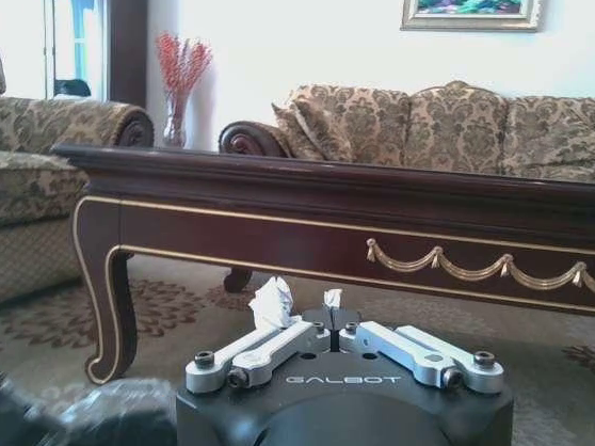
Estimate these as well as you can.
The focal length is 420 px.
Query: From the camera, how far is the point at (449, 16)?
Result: 252.6 centimeters.
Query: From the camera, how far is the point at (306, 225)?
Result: 74.9 centimeters.
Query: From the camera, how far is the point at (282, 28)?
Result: 279.9 centimeters.
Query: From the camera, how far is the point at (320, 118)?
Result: 202.7 centimeters.
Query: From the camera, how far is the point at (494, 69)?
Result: 250.4 centimeters.
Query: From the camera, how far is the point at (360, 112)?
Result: 241.7 centimeters.
